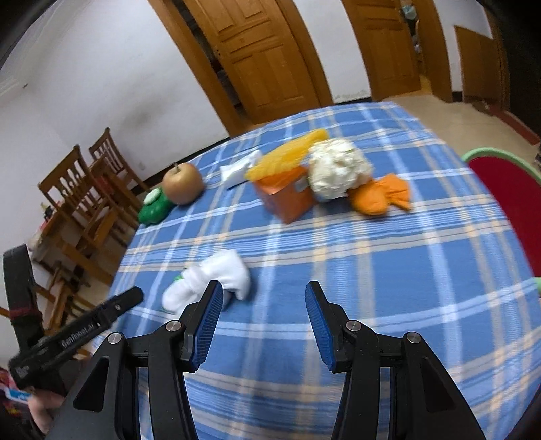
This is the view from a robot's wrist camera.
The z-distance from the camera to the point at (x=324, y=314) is 8.4 cm.
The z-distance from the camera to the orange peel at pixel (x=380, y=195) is 16.4 cm.
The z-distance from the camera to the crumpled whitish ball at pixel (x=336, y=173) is 15.8 cm.
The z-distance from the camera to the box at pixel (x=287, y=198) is 19.5 cm.
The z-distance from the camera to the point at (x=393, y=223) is 16.4 cm.
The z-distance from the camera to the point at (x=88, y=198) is 102.4 cm.
